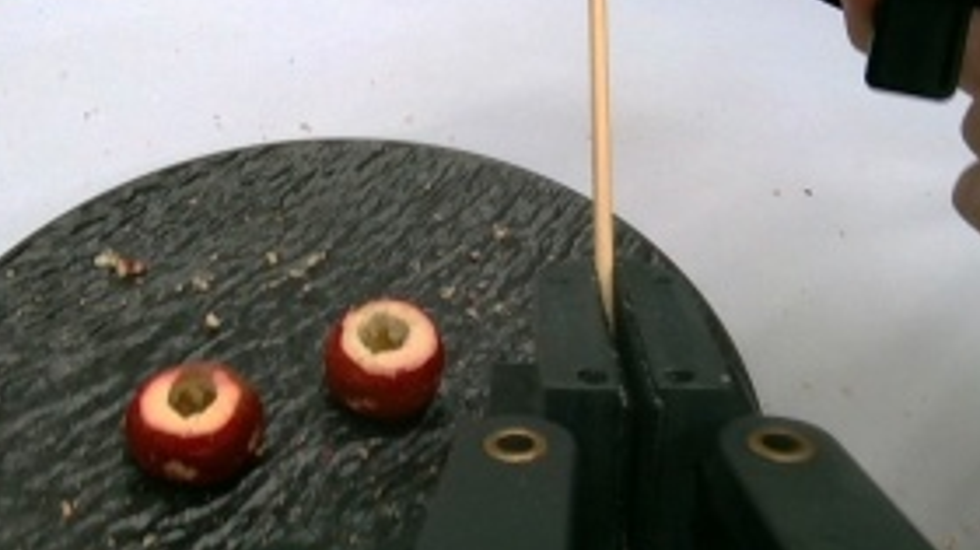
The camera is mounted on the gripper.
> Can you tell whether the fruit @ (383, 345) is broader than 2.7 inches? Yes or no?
no
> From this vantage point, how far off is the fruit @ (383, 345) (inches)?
The camera sees the fruit @ (383, 345) at a depth of 7.9 inches.
